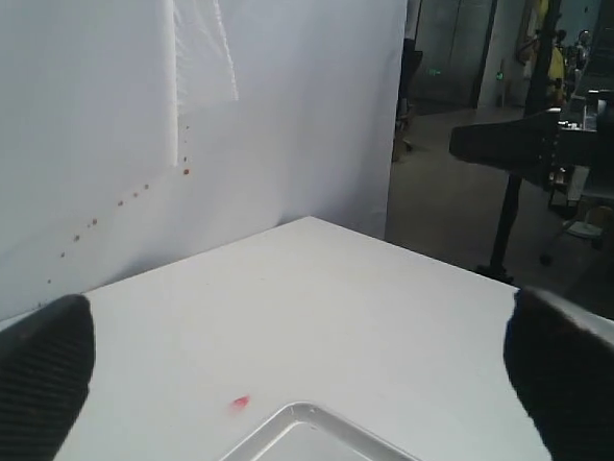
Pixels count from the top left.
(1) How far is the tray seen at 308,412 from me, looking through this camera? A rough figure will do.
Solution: 19 in
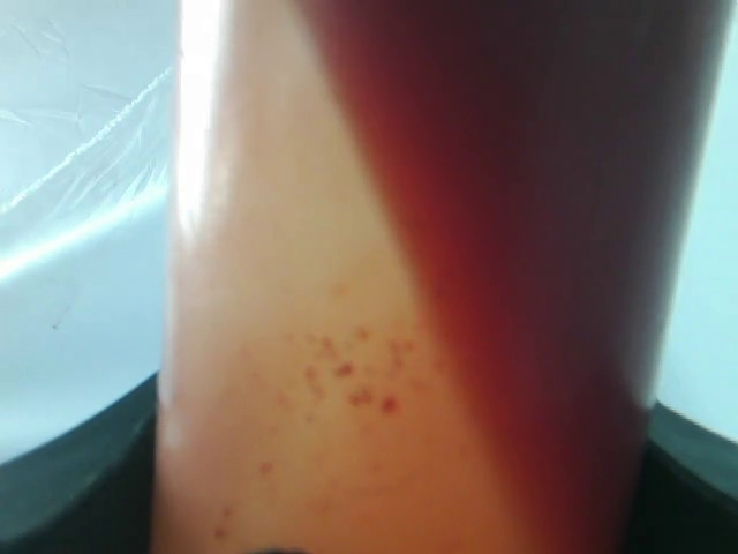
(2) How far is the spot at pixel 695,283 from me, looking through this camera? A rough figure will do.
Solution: 13 in
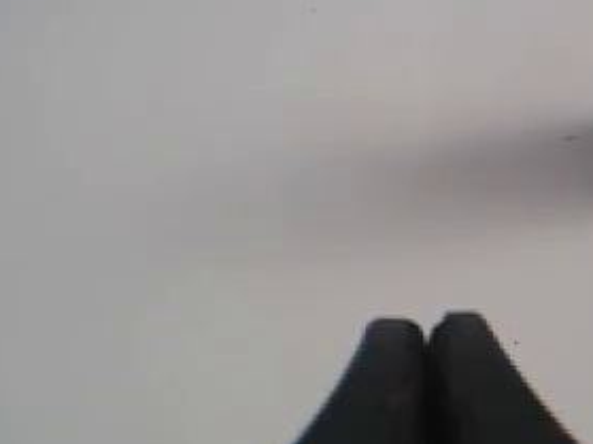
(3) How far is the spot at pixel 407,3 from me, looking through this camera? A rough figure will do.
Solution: 24 in
